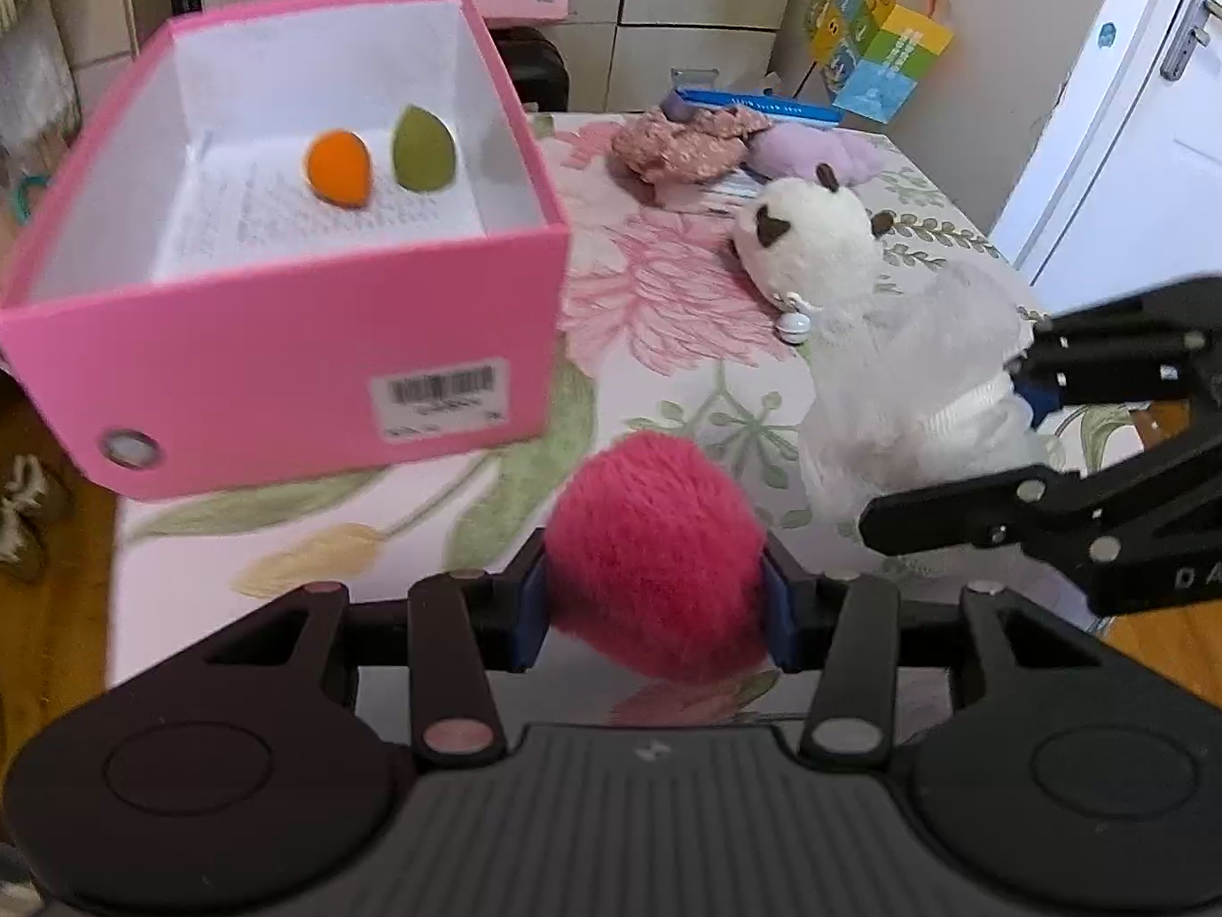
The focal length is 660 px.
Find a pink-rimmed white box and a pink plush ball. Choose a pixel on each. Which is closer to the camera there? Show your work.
Pink-rimmed white box: pixel (204, 325), depth ~ 16.6 cm
Pink plush ball: pixel (652, 537), depth ~ 12.8 cm
Depths: 12.8 < 16.6
Answer: pink plush ball
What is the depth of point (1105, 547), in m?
0.116
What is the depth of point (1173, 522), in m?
0.111
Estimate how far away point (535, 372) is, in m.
0.240
